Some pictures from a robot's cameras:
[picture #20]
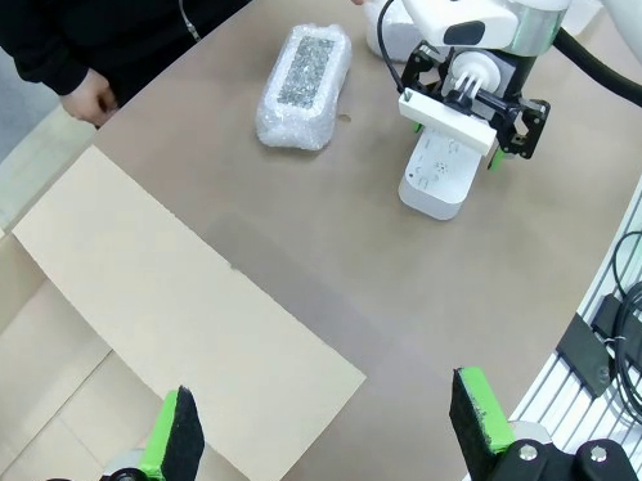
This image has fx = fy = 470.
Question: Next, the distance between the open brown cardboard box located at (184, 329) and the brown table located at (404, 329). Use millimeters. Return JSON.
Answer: {"result_mm": 225}

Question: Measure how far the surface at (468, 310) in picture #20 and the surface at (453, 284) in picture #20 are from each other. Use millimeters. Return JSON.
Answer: {"result_mm": 32}

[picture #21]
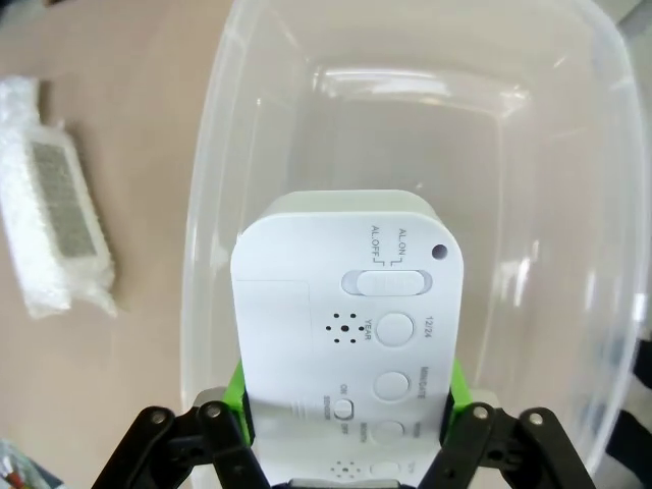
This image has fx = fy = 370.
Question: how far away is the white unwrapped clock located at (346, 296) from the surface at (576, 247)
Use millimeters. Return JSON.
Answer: {"result_mm": 214}

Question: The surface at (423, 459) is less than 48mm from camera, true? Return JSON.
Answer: {"result": false}

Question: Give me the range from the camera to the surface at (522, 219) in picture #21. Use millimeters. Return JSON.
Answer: {"result_mm": 229}

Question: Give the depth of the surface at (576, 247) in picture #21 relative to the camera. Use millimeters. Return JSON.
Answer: {"result_mm": 221}

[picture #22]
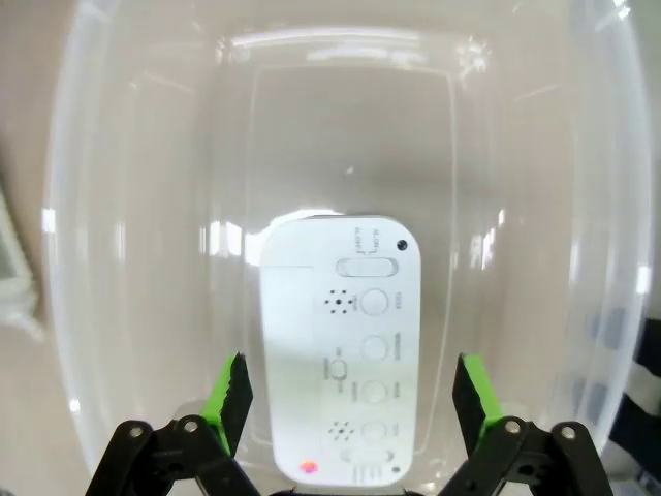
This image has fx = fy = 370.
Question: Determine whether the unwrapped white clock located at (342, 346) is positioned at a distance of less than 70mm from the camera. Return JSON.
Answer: {"result": false}

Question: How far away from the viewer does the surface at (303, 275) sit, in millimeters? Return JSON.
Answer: {"result_mm": 158}

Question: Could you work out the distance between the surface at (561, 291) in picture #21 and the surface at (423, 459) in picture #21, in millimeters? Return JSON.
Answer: {"result_mm": 180}

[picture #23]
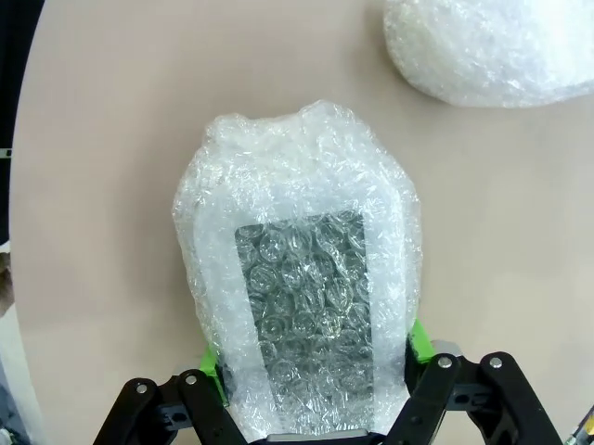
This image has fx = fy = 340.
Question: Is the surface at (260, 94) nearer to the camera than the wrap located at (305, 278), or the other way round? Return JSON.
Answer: {"result": "wrap located at (305, 278)"}

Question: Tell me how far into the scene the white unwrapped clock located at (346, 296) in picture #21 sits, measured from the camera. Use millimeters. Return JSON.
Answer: {"result_mm": 97}

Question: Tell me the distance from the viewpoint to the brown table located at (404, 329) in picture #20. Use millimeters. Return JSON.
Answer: {"result_mm": 469}

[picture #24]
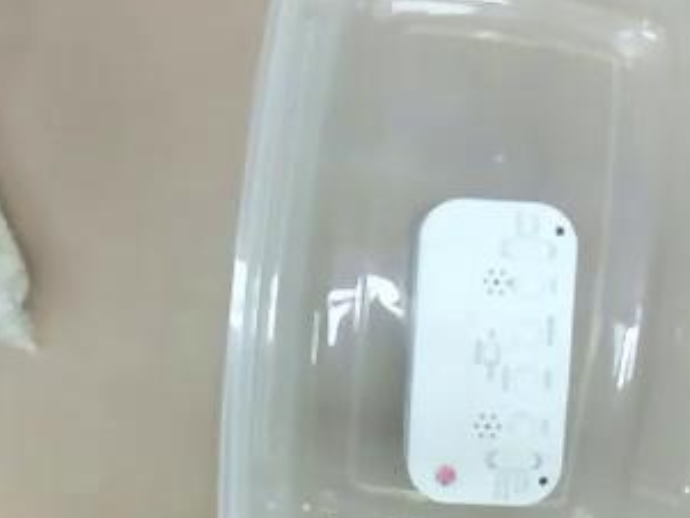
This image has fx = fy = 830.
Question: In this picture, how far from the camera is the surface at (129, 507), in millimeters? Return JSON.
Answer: {"result_mm": 412}

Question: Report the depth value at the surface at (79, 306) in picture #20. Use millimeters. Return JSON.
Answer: {"result_mm": 365}

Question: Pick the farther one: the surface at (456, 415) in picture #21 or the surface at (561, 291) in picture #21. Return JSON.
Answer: {"result": "surface at (561, 291) in picture #21"}

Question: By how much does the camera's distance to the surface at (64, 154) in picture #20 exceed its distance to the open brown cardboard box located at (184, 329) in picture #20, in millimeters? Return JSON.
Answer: {"result_mm": 1171}

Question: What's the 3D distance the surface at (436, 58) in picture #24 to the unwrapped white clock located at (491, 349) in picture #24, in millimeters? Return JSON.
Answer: {"result_mm": 152}

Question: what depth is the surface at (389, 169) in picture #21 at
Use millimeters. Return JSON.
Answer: {"result_mm": 243}

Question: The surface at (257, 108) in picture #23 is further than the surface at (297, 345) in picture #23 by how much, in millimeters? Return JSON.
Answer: {"result_mm": 35}

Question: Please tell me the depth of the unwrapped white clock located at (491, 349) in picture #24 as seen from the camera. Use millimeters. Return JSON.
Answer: {"result_mm": 356}

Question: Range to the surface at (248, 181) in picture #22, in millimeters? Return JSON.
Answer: {"result_mm": 206}

